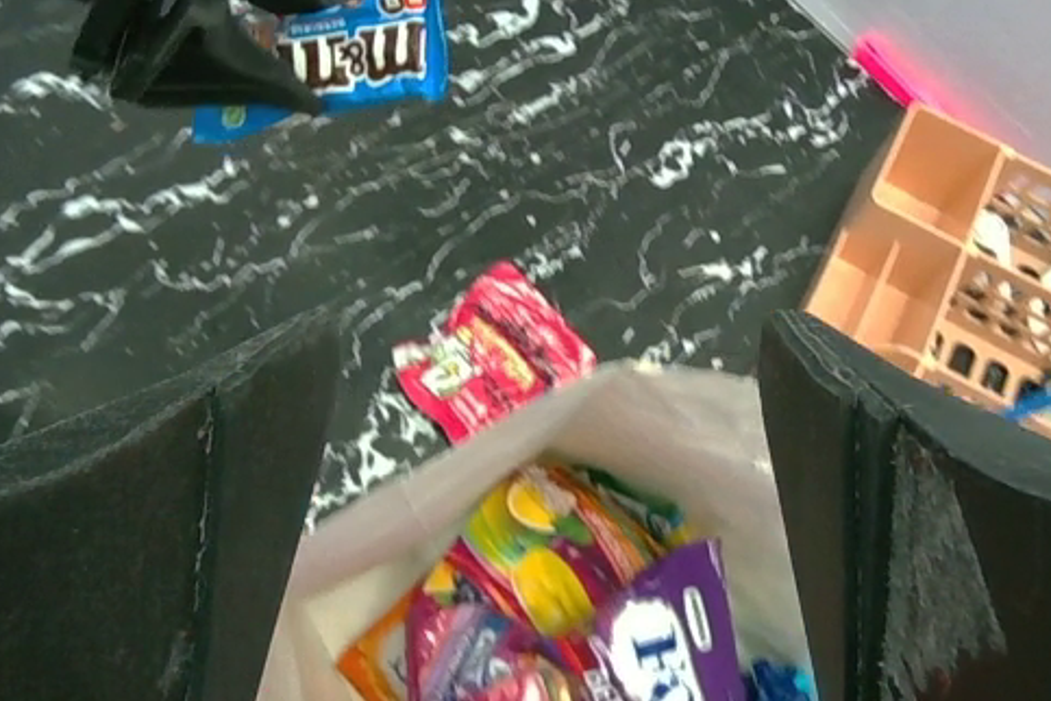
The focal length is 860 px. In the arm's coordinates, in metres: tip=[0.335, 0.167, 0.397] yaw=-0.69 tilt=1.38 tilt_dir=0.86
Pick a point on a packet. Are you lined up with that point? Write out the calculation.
Packet: at (344, 59)
Where the gripper would land if lowered straight down: (519, 566)
Error right in the picture ~ -0.082 m
Error up in the picture ~ 0.185 m
Picture right, in the arm's axes = (cos(yaw), sin(yaw)) = (cos(-0.69), sin(-0.69)) = (0.771, -0.637)
Picture up, in the arm's axes = (-sin(yaw), cos(yaw)) = (0.637, 0.771)
Move = error right * picture right + error up * picture up = -0.082 * (0.771, -0.637) + 0.185 * (0.637, 0.771) = (0.055, 0.195) m
Goal = tip + move = (0.335, 0.167) + (0.055, 0.195) = (0.390, 0.362) m
Distance to move = sqrt(0.055**2 + 0.195**2) = 0.203 m
Lined up (within 0.02 m)? 0.203 >= 0.02, so no
